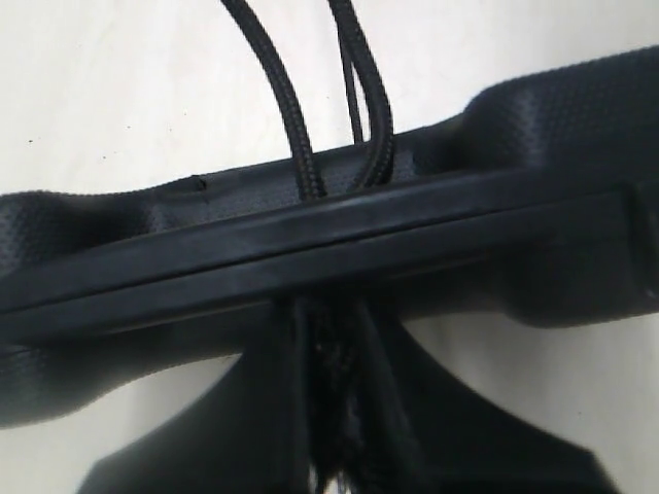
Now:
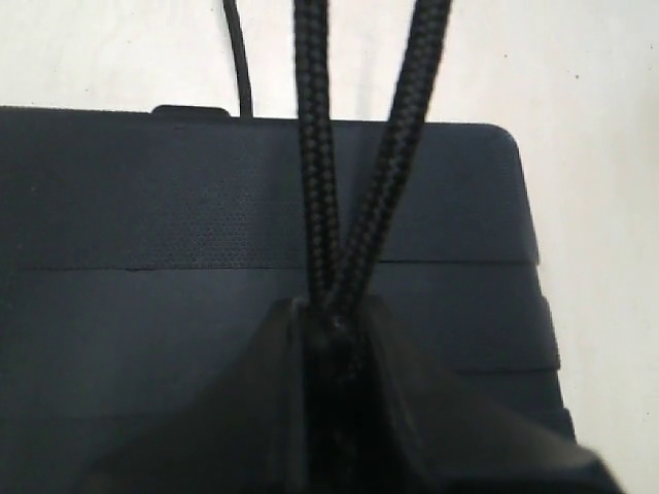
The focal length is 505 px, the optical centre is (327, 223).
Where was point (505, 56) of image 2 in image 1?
hidden
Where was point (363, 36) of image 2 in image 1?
[449, 88]
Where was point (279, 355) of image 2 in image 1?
on the gripper
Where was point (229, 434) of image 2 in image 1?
on the gripper
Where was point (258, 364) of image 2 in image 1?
on the gripper
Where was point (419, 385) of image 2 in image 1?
on the gripper
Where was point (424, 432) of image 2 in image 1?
on the gripper
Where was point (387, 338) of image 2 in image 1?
on the gripper
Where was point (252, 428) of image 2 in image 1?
on the gripper
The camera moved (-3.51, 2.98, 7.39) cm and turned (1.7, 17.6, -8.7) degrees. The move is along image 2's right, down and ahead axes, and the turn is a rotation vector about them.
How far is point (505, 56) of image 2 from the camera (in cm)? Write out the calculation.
Same point in image 1: hidden, so can't triangulate
Estimated depth ≈ 30.5 cm
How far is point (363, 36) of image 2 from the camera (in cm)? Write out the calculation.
Same point in image 1: (449, 88)
Lens distortion: small
Corrected for the turn = (449, 88) rotated by (-1.7, -17.6, 8.7) degrees = (309, 116)
Parallax in y = 116 - 36 = 80 px
Pixels from centre = 116 - 223 = -107 px
Depth = (focal length * move down - pixels from centre * move ahead) / parallax = (505 * 2.98 - (-107) * 7.39) / 80 = (1504.9 - (-790.73)) / 80 = 2295.63 / 80 = 28.7 cm
